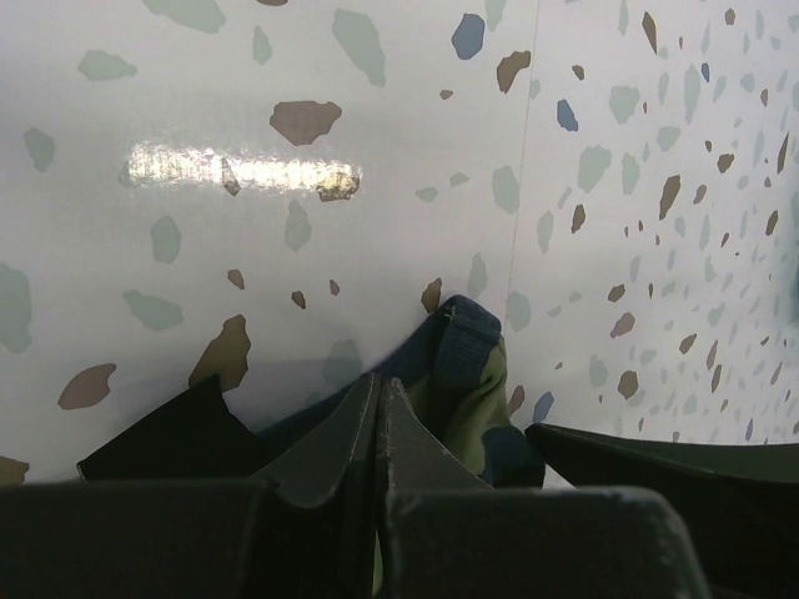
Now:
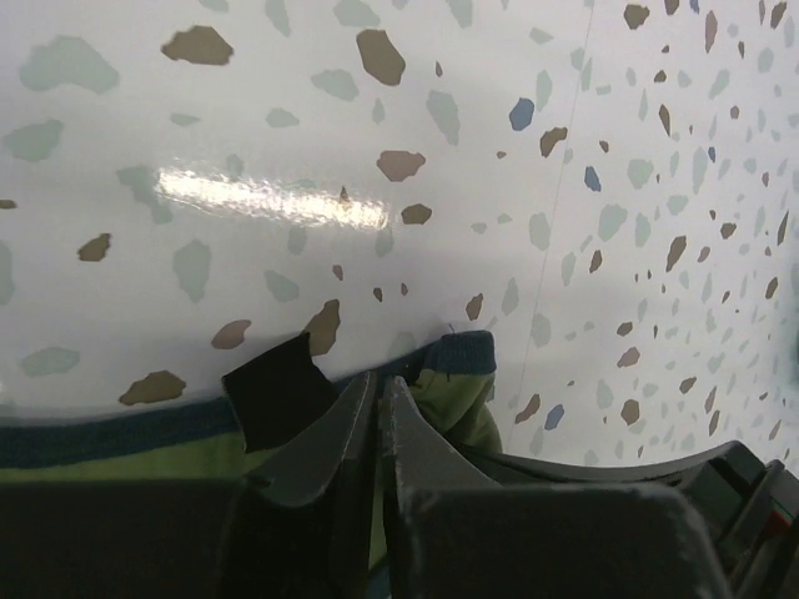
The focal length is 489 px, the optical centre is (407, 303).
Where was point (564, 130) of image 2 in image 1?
[527, 54]
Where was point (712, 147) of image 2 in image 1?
[705, 64]
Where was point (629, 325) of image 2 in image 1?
[621, 288]
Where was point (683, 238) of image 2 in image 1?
[677, 178]
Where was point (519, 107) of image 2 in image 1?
[465, 27]
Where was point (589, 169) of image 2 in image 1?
[562, 103]
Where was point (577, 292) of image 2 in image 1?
[558, 259]
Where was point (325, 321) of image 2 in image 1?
[228, 345]
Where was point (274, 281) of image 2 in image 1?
[140, 304]
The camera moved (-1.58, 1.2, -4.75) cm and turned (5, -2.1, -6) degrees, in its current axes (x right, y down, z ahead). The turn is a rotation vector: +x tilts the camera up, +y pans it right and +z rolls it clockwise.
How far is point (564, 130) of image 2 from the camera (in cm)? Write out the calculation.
Match in image 1: (527, 54)
Lens distortion: small
Corrected for the turn = (527, 54) rotated by (-5, 2.1, 6) degrees = (564, 117)
Disparity in y = 117 - 130 = -13 px
Pixels from centre = 117 - 303 = -186 px
Depth = (focal length · move down - pixels from centre · move ahead) / disparity = (489 · 1.2 - (-186) · (-4.75)) / (-13) = (586.8 - 883.5) / (-13) = -296.7 / (-13) = 22.8 cm
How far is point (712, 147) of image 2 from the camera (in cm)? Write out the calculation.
Match in image 1: (705, 64)
Lens distortion: small
Corrected for the turn = (705, 64) rotated by (-5, 2.1, 6) degrees = (740, 142)
Disparity in x = 740 - 712 = 28 px
Pixels from centre = 740 - 407 = 333 px
Depth = (focal length · move right - pixels from centre · move ahead) / disparity = (489 · (-1.58) - 333 · (-4.75)) / 28 = (-772.62 - (-1581.75)) / 28 = 809.13 / 28 = 28.9 cm
